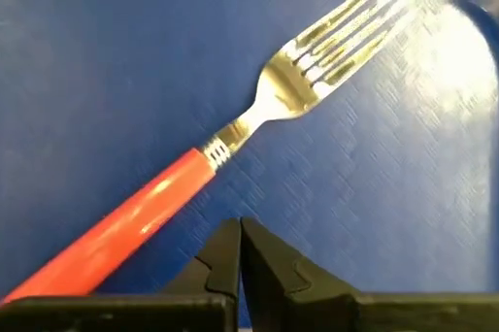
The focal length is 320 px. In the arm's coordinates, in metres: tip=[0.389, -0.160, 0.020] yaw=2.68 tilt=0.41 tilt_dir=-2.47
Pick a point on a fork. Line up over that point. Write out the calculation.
Fork: at (149, 215)
Where the gripper would land: (228, 220)
Gap right in the image ≈ -0.031 m
Gap up in the image ≈ 0.005 m
Image right, in the arm's axes = (cos(yaw), sin(yaw)) = (cos(2.68), sin(2.68)) = (-0.895, 0.445)
Image up, in the arm's axes = (-sin(yaw), cos(yaw)) = (-0.445, -0.895)
Move = gap right × image right + gap up × image up = -0.031 × (-0.895, 0.445) + 0.005 × (-0.445, -0.895) = (0.026, -0.018) m
Target = tip + move = (0.389, -0.160) + (0.026, -0.018) = (0.415, -0.178) m
Length of the move = √(0.026² + (-0.018)²) = 0.032 m
Already lined up (within 0.02 m)? 0.032 ≥ 0.02, so no
